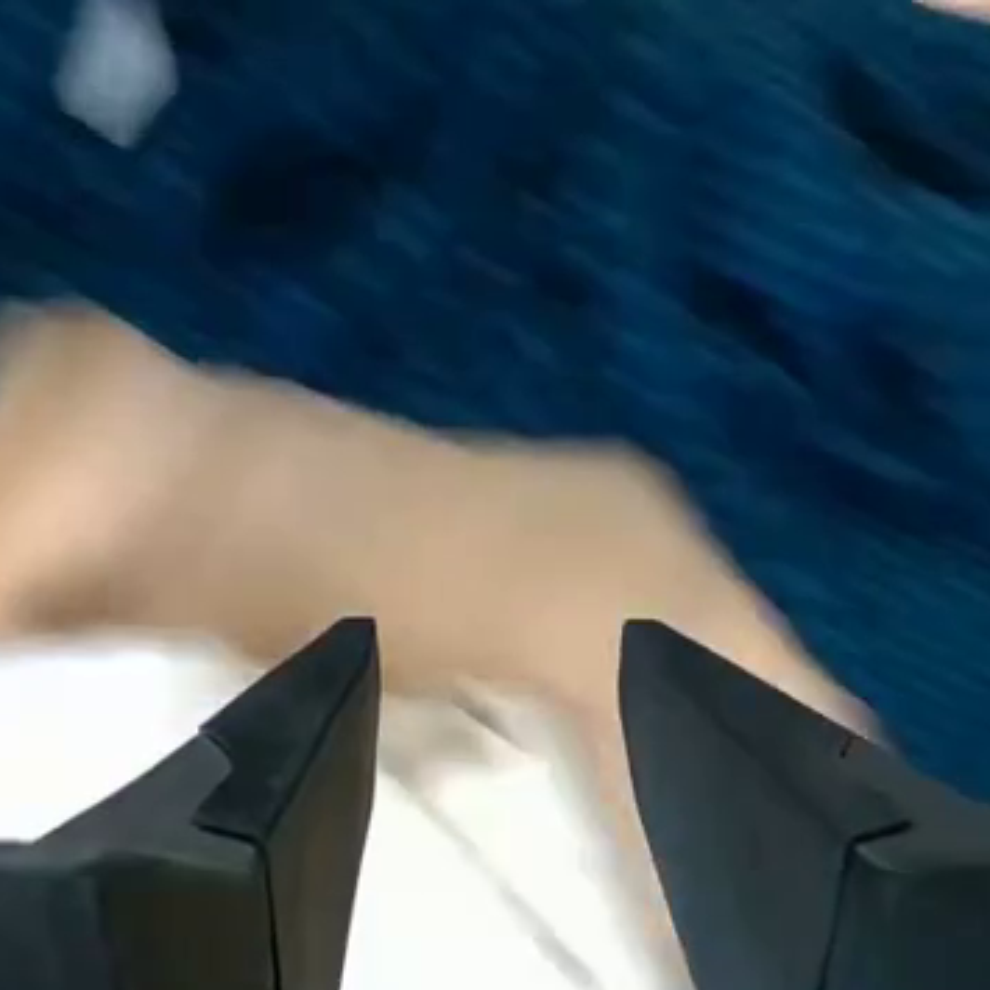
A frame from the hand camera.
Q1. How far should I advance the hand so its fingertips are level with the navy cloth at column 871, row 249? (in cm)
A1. 19.4

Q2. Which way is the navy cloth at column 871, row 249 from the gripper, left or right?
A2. right

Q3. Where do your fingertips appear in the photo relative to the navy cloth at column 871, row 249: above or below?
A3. below

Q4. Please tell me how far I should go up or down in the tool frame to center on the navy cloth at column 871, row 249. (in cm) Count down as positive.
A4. -3.6

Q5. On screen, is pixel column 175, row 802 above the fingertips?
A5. no

